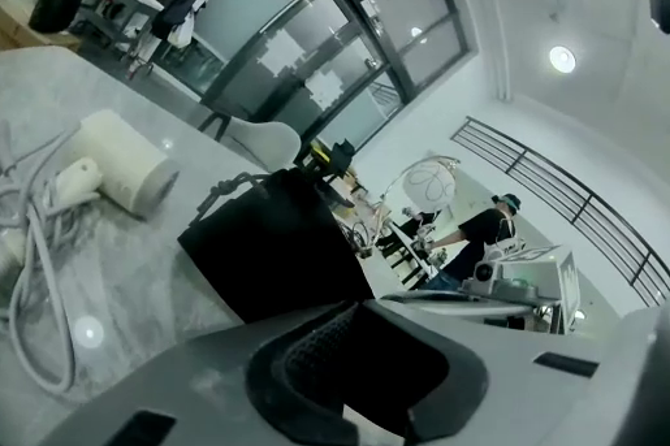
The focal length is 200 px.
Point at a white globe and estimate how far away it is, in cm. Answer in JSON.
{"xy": [431, 183], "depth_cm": 44.2}
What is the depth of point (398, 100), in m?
3.52
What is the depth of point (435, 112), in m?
3.61
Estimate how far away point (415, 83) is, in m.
3.40
